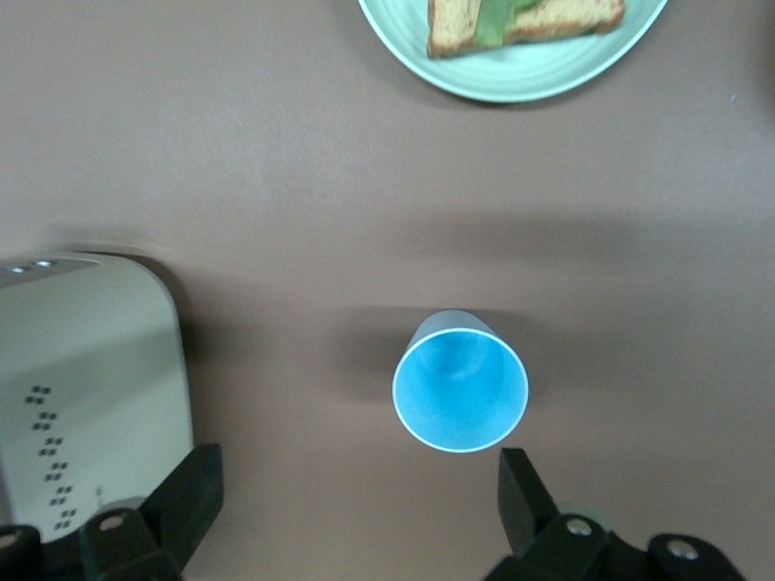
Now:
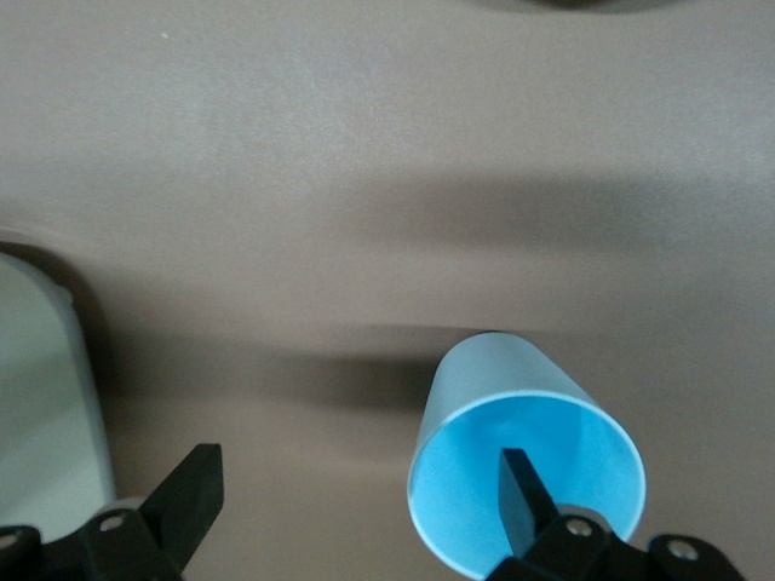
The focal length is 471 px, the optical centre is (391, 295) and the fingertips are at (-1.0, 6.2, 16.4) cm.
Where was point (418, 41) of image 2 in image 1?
[399, 127]
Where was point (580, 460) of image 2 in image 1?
[503, 386]
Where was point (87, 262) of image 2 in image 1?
[181, 266]
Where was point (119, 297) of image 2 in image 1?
[202, 291]
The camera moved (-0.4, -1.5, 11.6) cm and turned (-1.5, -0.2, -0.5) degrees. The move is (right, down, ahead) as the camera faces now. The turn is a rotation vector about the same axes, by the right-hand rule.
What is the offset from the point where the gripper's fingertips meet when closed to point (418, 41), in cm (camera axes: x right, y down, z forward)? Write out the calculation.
In image 1: (399, 127)
Lens distortion: small
With the camera's turn undone = (399, 127) rotated by (1.5, 0.2, 0.5) degrees = (402, 113)
Disparity in y = 113 − 41 = 72 px
Pixels from centre = 113 − 295 = -182 px
Depth = (focal length × move down − pixels from centre × move ahead) / disparity = (471 × (-1.5) − (-182) × 11.6) / 72 = (-706.5 − (-2111.2)) / 72 = 1404.7 / 72 = 19.5 cm
Right of the camera = (x − centre x) × depth / focal length = (418 − 391) × 19.5 / 471 = 1.1 cm
Down from the camera = (y − centre y) × depth / focal length = (41 − 295) × 19.5 / 471 = -10.5 cm
From the fingertips = (right, down, depth) − fingertips = (1.1, -10.5, 19.5) − (-1.0, 6.2, 16.4) = (2.1, -16.7, 3.1) cm
Is that point where the fingertips would close? no
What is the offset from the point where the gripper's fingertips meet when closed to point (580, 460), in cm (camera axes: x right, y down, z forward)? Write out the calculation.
In image 1: (503, 386)
Lens distortion: small
With the camera's turn undone = (503, 386) rotated by (1.5, 0.2, 0.5) degrees = (503, 374)
Disparity in y = 374 − 460 = -86 px
Pixels from centre = 374 − 295 = 79 px
Depth = (focal length × move down − pixels from centre × move ahead) / disparity = (471 × (-1.5) − 79 × 11.6) / (-86) = (-706.5 − 916.4) / (-86) = -1622.9 / (-86) = 18.9 cm
Right of the camera = (x − centre x) × depth / focal length = (580 − 391) × 18.9 / 471 = 7.6 cm
Down from the camera = (y − centre y) × depth / focal length = (460 − 295) × 18.9 / 471 = 6.6 cm
From the fingertips = (right, down, depth) − fingertips = (7.6, 6.6, 18.9) − (-1.0, 6.2, 16.4) = (8.6, 0.4, 2.5) cm
Is that point where the fingertips would close? no
